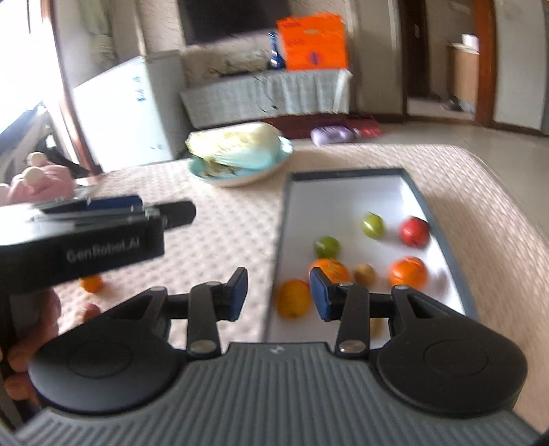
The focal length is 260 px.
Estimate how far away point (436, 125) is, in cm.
188.9
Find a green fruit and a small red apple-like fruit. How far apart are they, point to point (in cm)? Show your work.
Green fruit: pixel (372, 223), depth ~ 27.5 cm
Small red apple-like fruit: pixel (414, 230), depth ~ 25.2 cm
Difference in the image plane ~ 4.4 cm
Depth difference = 27.5 - 25.2 = 2.3 cm
Straight-line distance = sqrt(difference in the image plane**2 + depth difference**2) = sqrt(4.4**2 + 2.3**2) = 5.0 cm
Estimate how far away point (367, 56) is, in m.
1.641
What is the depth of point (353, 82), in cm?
179.0
